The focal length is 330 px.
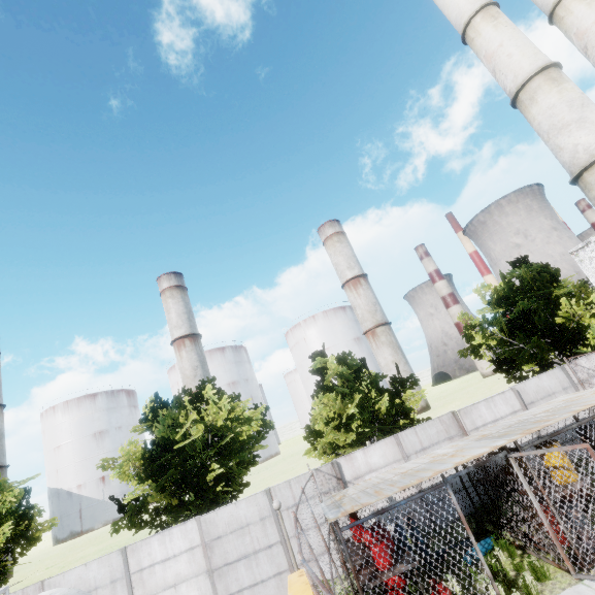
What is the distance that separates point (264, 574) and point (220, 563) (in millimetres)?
1720

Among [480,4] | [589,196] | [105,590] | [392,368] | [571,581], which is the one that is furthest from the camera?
[392,368]

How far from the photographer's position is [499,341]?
2094 cm

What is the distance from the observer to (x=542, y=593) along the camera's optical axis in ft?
25.6

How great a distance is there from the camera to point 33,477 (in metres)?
15.9

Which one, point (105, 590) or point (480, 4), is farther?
point (480, 4)

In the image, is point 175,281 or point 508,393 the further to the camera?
point 175,281

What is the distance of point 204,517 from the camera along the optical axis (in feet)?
41.4

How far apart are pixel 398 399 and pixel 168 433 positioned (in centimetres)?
1131

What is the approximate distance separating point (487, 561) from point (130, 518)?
14.8 meters

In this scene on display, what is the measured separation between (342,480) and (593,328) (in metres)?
14.8

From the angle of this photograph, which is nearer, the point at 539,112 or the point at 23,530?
the point at 23,530

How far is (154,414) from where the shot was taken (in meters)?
18.1

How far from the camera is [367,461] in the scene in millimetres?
13731

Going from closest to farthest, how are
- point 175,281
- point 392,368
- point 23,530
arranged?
point 23,530 < point 392,368 < point 175,281

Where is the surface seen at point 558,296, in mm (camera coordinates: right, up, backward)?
(14248, 24, -18315)

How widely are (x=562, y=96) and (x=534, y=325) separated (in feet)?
40.9

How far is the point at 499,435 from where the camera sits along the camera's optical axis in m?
10.1

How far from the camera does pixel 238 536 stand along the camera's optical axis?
40.9 ft

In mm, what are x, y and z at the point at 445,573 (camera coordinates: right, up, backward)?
(4326, -8082, -9514)

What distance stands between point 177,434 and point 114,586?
5.70 m

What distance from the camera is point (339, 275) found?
6905 cm

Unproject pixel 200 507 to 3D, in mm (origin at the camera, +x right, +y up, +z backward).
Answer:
(-4605, -9987, -15306)
